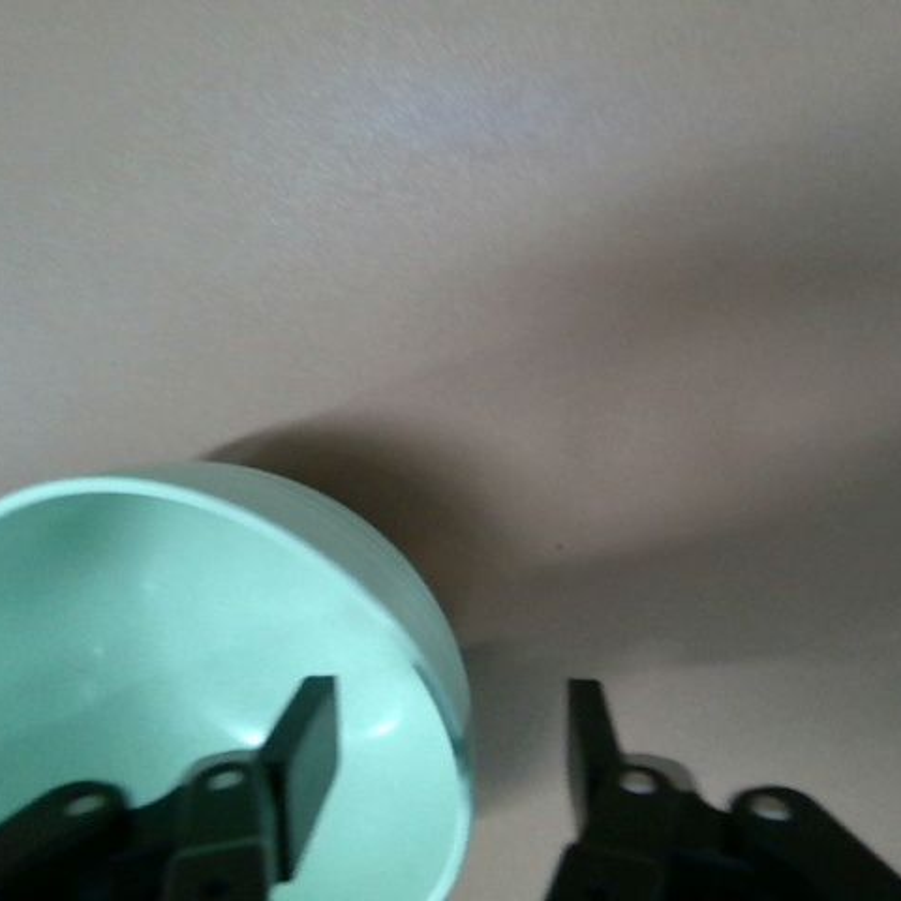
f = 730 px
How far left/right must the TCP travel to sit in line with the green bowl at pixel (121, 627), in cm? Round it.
To be in line with the green bowl at pixel (121, 627), the fingertips should slide 9 centimeters to the left.
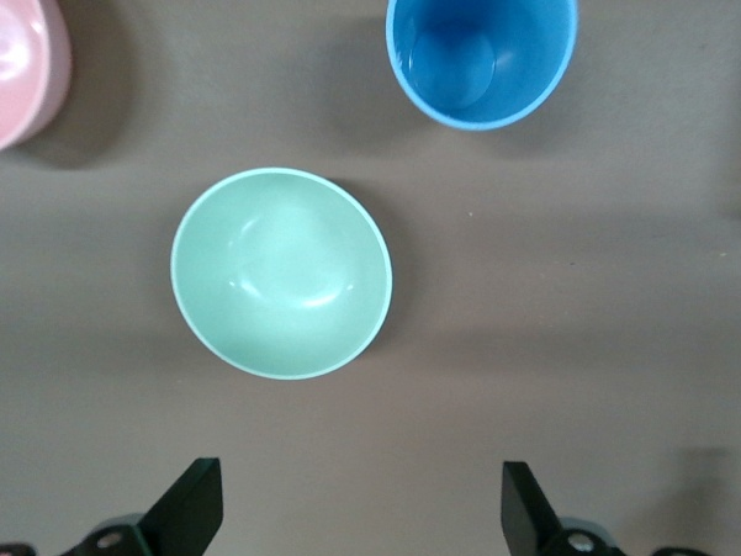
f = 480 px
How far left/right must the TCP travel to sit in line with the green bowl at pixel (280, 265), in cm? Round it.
To be in line with the green bowl at pixel (280, 265), the fingertips should slide 7 centimeters to the left.
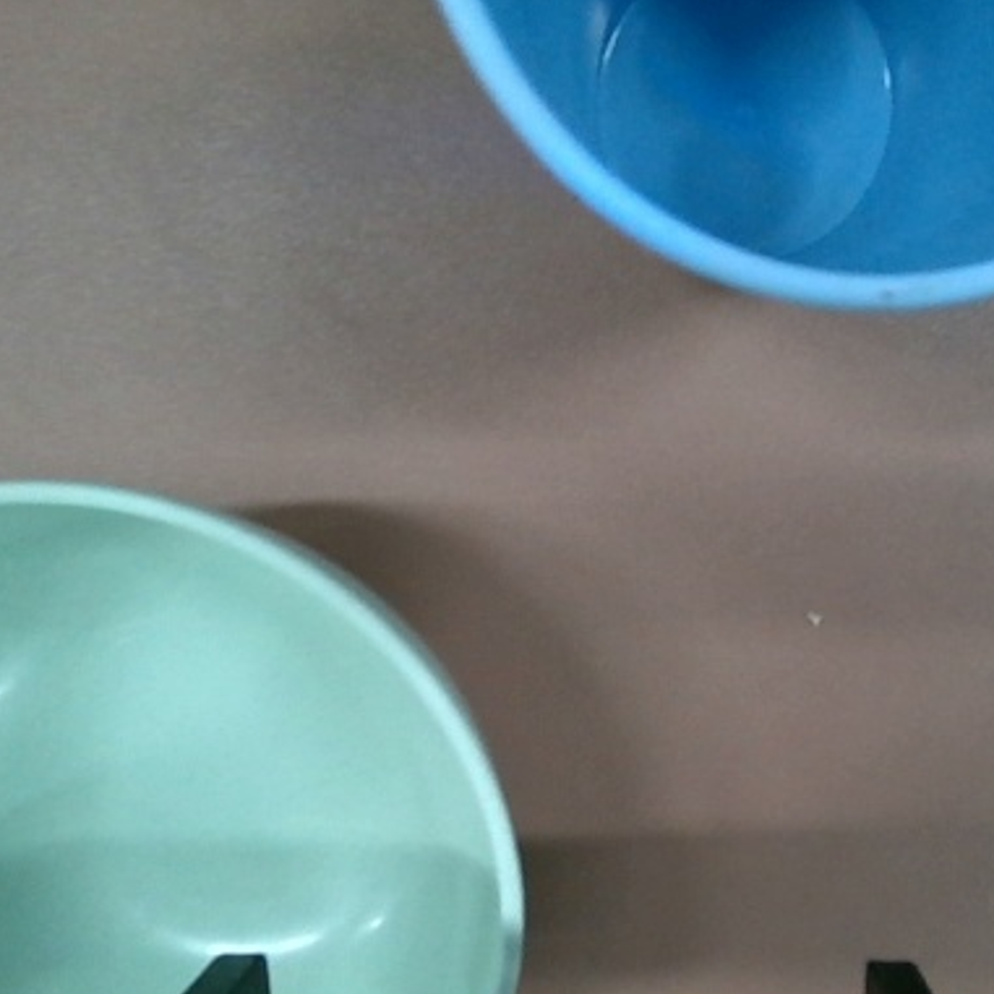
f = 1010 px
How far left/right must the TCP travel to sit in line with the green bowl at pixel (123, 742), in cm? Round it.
To be in line with the green bowl at pixel (123, 742), the fingertips should slide 9 centimeters to the left.
